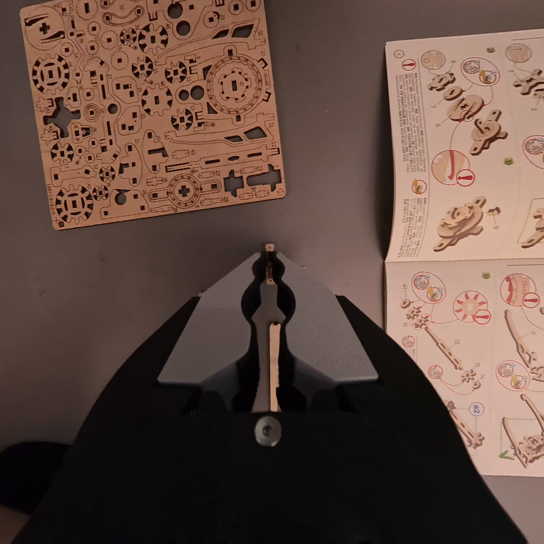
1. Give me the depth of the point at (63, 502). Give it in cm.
4.3 cm.
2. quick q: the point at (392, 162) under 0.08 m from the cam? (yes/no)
No.
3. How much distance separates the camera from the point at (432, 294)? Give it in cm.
15.8 cm.
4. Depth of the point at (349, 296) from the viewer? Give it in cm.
16.5 cm.
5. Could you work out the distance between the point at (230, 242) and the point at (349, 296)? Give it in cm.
9.5 cm.
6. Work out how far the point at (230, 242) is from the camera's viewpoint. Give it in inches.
6.6 in.
